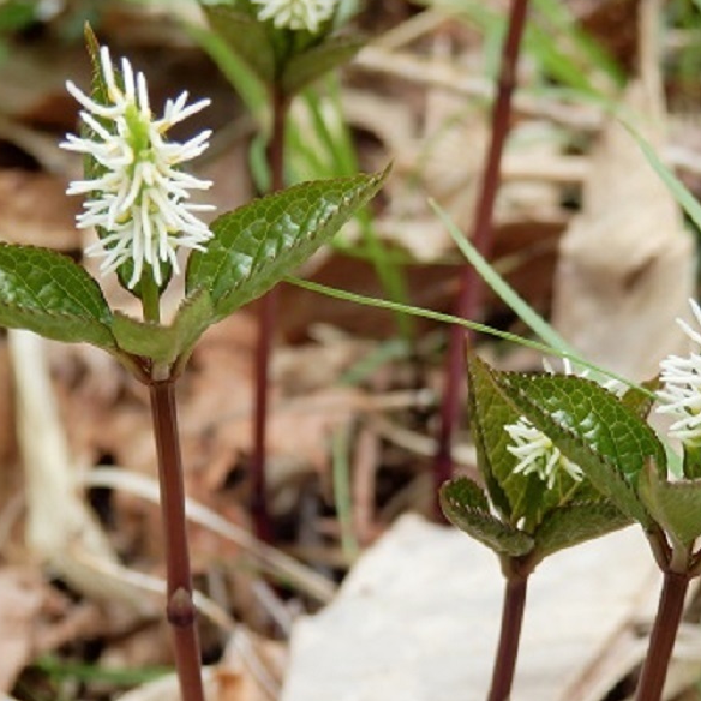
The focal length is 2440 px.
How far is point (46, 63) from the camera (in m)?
0.59
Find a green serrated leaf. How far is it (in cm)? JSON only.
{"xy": [274, 239], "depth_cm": 29.6}
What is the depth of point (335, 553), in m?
0.46
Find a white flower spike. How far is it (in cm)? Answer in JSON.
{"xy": [137, 177], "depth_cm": 27.9}
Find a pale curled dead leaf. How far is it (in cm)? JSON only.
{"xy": [625, 255], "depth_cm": 49.0}
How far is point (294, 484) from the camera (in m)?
0.48
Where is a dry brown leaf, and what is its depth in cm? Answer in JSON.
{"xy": [457, 623], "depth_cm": 41.0}
